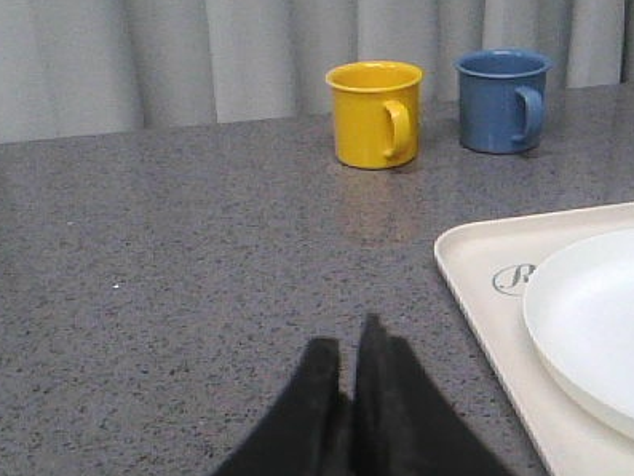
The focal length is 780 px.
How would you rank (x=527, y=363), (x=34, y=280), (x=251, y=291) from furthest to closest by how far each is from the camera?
(x=34, y=280)
(x=251, y=291)
(x=527, y=363)

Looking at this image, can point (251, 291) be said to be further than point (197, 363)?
Yes

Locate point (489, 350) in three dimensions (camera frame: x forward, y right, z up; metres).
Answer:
(0.374, 0.083, -0.054)

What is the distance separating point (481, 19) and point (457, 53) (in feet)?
0.125

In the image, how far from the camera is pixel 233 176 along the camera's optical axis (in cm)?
62.0

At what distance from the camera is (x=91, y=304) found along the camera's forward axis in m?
0.463

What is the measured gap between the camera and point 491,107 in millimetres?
610

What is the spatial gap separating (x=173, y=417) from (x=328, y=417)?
0.285 m

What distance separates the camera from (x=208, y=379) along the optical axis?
39.0cm

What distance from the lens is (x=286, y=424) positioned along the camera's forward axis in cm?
9.2

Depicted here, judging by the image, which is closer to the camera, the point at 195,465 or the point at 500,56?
the point at 195,465

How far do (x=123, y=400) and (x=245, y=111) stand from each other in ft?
1.317

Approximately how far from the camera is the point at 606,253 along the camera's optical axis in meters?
0.441

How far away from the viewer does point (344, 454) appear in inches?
3.87

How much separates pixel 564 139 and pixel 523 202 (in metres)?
0.129

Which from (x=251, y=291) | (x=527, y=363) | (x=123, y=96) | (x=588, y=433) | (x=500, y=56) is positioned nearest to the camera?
(x=588, y=433)

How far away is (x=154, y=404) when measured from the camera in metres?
0.376

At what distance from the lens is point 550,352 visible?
378 millimetres

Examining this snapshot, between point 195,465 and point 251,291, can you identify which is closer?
point 195,465

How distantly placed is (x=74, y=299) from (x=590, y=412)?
293mm

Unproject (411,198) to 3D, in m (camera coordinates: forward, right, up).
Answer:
(0.562, 0.068, 0.028)

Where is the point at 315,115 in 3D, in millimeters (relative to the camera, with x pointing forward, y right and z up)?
(738, -1, 116)

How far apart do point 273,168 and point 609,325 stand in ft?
1.022
